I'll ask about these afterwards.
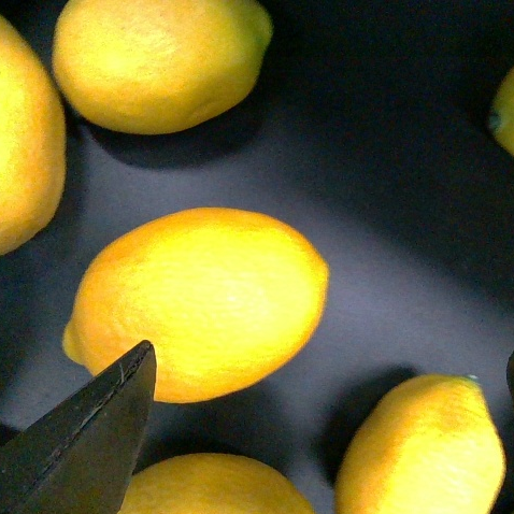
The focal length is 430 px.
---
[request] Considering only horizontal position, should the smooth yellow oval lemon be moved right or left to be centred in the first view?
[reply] right
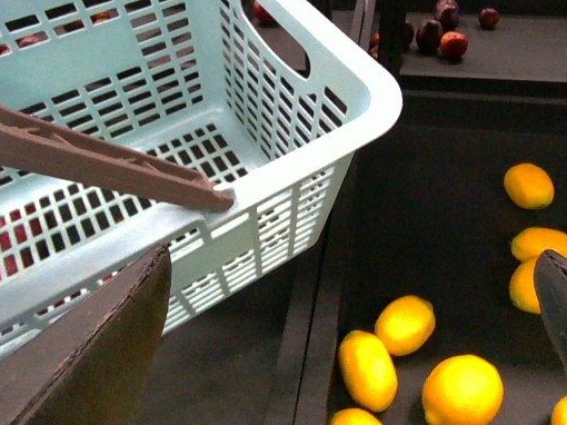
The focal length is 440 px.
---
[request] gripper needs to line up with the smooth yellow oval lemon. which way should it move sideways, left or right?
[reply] right
